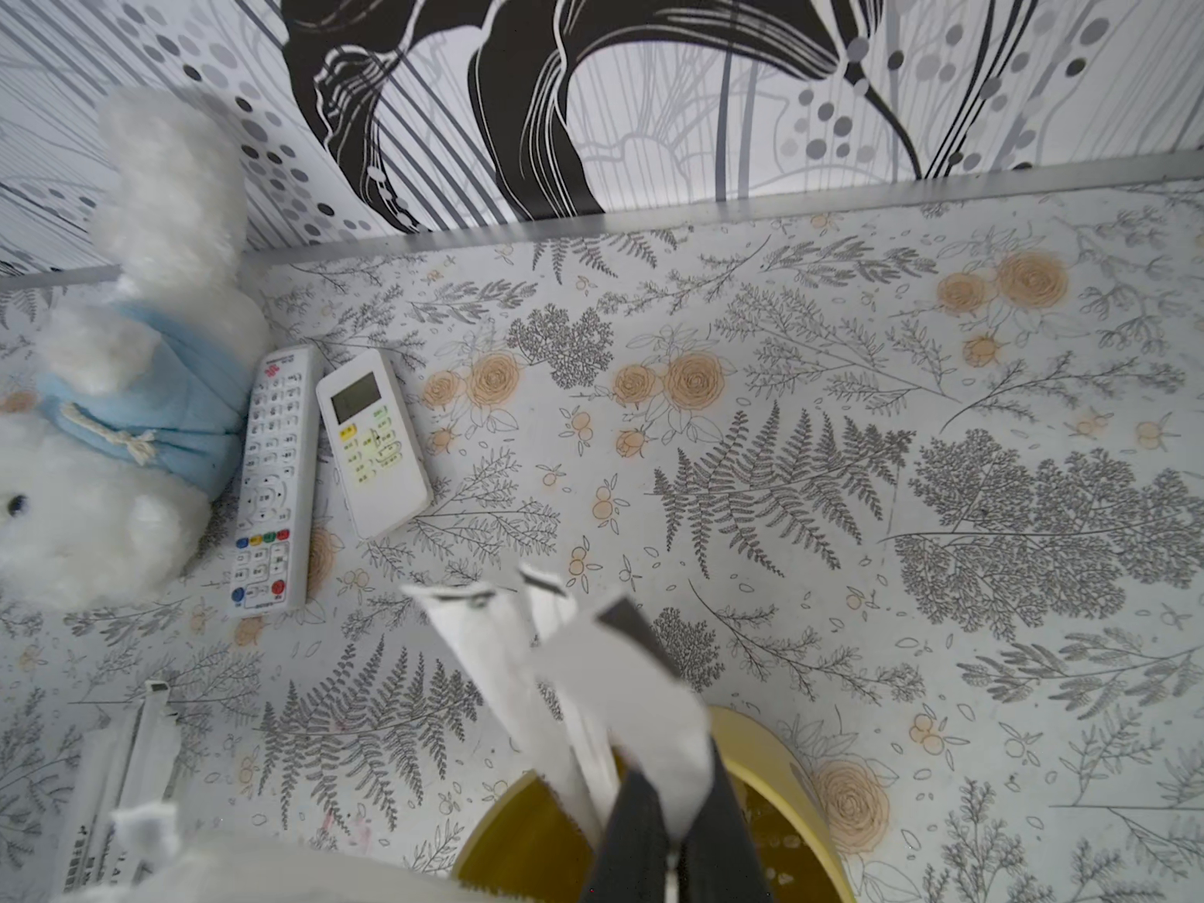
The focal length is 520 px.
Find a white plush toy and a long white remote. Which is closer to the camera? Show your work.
White plush toy: pixel (94, 478), depth ≈ 30.5 cm
Long white remote: pixel (280, 453), depth ≈ 36.3 cm
Depths: 30.5 < 36.3
Closer to the camera: white plush toy
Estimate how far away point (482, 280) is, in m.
0.40
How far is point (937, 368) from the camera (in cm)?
31.4
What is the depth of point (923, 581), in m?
0.28
